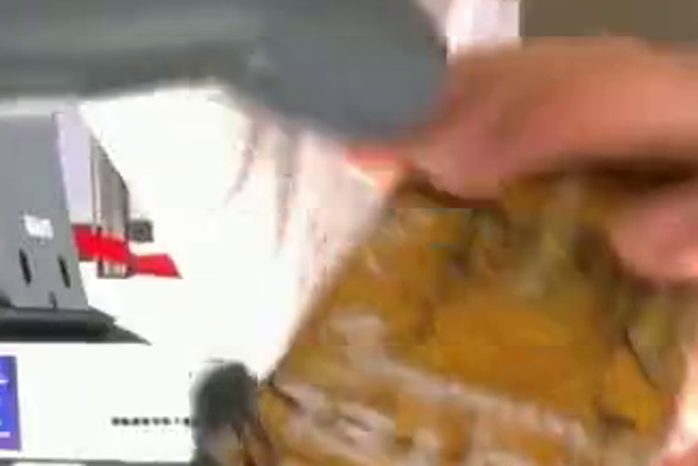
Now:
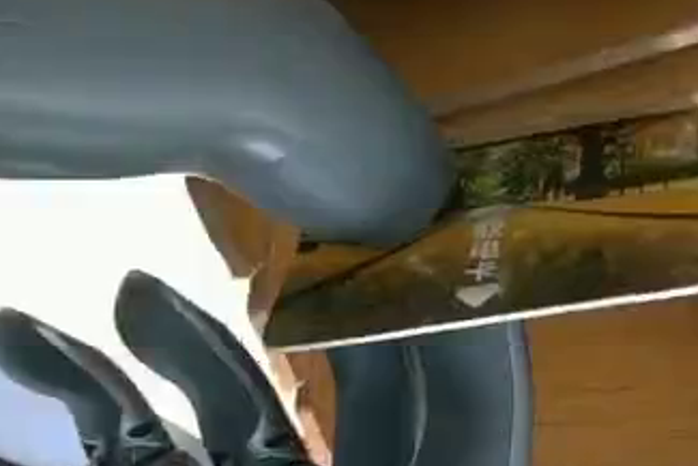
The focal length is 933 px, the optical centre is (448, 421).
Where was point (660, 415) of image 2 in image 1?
out of view
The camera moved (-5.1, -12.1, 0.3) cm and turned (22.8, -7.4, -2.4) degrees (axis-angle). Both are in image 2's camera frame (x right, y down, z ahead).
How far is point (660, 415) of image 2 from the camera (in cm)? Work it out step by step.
In image 1: out of view, so can't triangulate
Depth by eye ~ 18.4 cm
